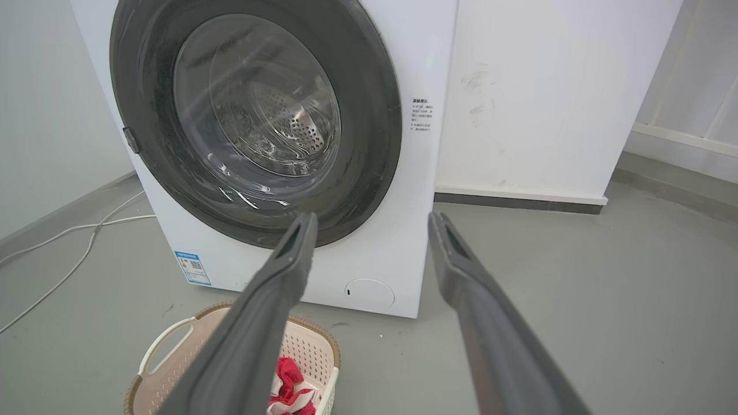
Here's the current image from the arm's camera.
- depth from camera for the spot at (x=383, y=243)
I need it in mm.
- 559 millimetres
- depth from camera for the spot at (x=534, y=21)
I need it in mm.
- 794 millimetres
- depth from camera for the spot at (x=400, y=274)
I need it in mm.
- 595 millimetres
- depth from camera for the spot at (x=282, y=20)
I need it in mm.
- 379 millimetres
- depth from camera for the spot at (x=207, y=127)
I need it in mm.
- 554 millimetres
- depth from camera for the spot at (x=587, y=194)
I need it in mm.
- 1019 millimetres
